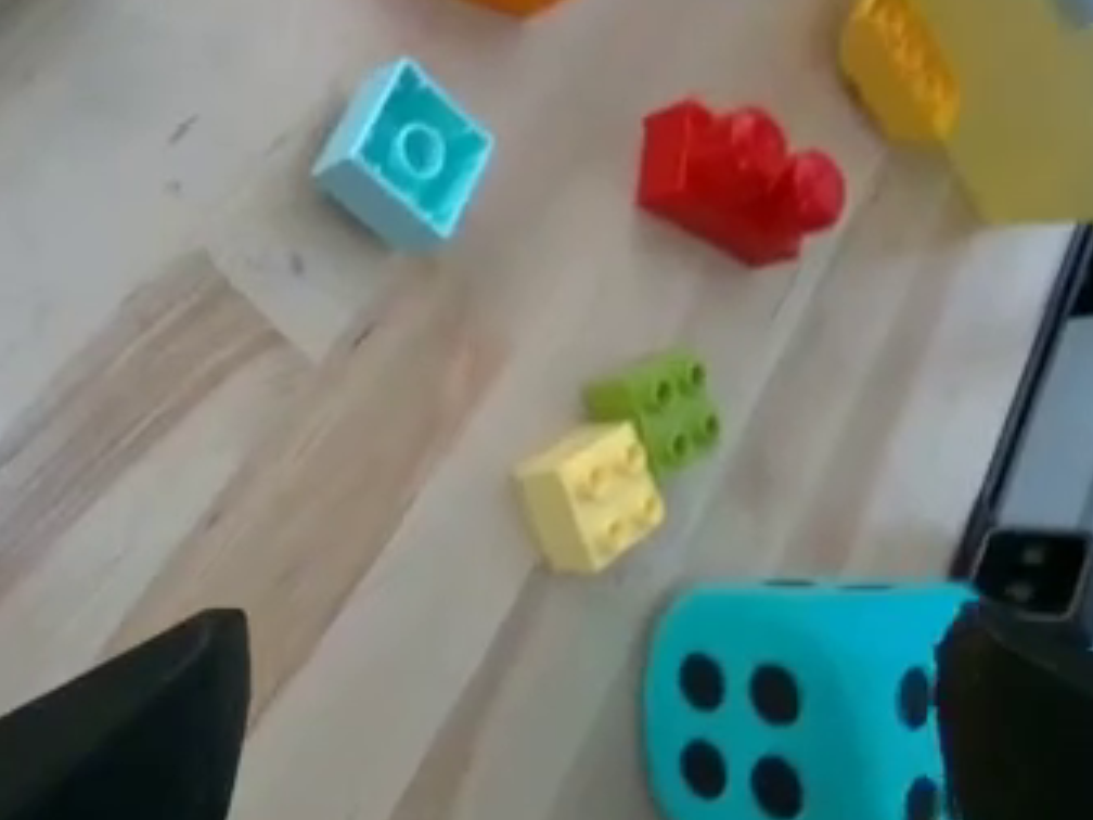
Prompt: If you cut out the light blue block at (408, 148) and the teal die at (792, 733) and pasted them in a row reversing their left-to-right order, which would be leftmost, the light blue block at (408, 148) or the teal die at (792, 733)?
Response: The teal die

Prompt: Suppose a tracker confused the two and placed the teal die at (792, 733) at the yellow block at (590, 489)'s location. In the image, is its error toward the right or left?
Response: Left

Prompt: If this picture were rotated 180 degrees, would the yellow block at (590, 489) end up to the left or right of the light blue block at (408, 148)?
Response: Left

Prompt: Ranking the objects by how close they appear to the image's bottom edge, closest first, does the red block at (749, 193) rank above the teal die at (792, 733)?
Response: No

